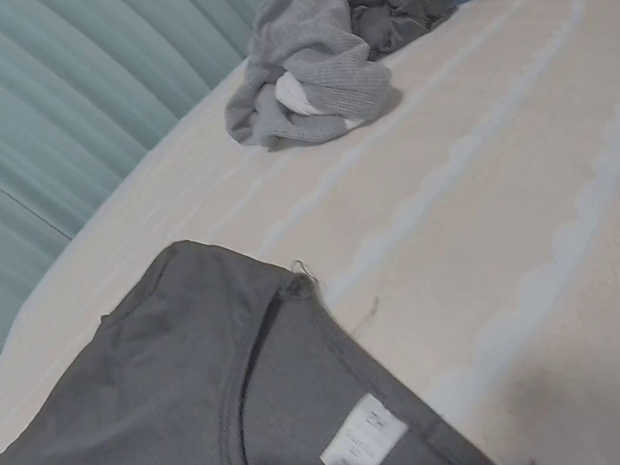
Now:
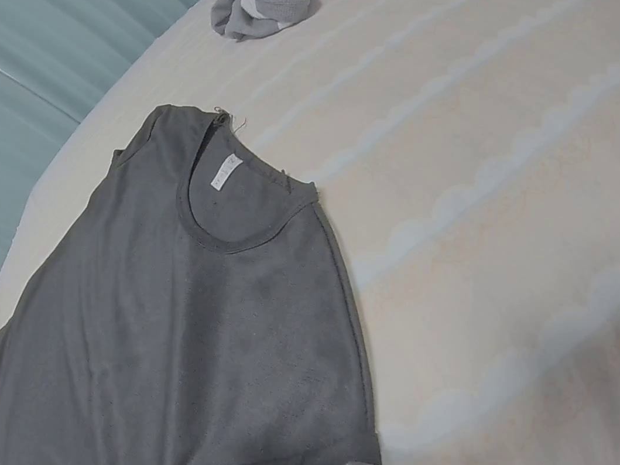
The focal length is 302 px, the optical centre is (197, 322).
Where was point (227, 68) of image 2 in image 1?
[271, 194]
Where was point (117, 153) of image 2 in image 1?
[104, 321]
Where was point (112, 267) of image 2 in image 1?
out of view
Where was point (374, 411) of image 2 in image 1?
out of view
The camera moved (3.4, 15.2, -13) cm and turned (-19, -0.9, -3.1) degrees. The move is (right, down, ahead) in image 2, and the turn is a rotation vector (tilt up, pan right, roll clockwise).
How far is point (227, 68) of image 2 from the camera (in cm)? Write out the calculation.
Same point in image 1: (271, 194)
Lens distortion: too large to triangulate
Estimated depth ≈ 31.8 cm
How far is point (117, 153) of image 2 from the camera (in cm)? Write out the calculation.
Same point in image 1: (104, 321)
Lens distortion: too large to triangulate
Estimated depth ≈ 41.3 cm
